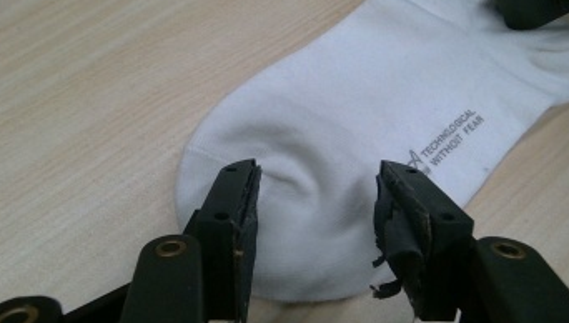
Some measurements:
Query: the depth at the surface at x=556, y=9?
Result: 14.5 cm
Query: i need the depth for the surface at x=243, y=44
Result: 14.3 cm
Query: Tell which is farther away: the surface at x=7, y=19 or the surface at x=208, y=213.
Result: the surface at x=7, y=19
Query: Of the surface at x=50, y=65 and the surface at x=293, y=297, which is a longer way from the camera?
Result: the surface at x=50, y=65
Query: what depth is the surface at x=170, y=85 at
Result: 13.1 cm
